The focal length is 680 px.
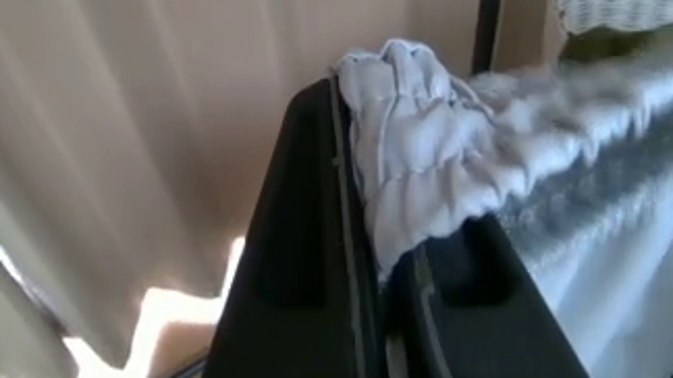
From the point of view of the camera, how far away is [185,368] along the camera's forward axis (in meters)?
1.052

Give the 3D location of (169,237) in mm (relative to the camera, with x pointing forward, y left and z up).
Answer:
(932, 231, -65)

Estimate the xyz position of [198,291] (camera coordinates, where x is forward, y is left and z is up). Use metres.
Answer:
(1.059, 0.215, -0.156)

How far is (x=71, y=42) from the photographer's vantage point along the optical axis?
0.642m

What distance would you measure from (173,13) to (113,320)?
49.0 centimetres

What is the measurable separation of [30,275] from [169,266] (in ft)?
0.711

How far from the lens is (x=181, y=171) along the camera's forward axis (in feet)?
2.855

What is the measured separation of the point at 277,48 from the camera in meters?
0.804

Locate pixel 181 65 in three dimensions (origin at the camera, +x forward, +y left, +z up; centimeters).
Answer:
(76.9, 18.0, 14.5)

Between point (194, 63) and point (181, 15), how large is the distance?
0.070 meters

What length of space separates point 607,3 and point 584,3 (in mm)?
42

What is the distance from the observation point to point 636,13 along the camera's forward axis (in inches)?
38.72

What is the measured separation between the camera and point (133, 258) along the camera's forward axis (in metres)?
0.953

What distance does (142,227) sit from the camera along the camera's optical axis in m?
0.901

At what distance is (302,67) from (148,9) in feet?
0.785

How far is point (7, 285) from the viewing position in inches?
32.03

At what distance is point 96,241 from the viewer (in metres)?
0.882
